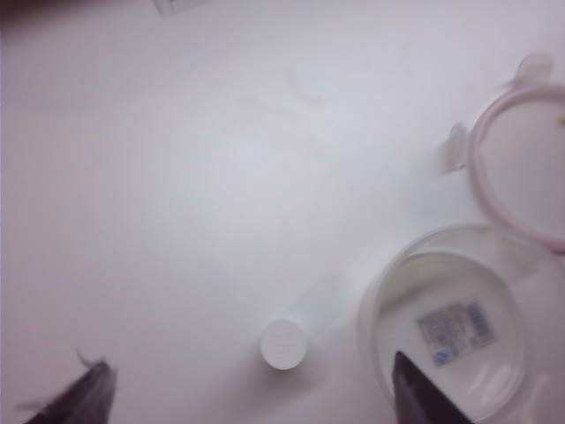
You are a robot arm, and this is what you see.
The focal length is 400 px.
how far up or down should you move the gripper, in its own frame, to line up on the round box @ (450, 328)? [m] 0.16 down
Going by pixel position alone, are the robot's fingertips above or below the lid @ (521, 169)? below
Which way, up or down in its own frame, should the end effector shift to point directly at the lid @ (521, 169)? down
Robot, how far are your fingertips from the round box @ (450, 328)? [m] 0.28
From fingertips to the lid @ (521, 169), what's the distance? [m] 0.35
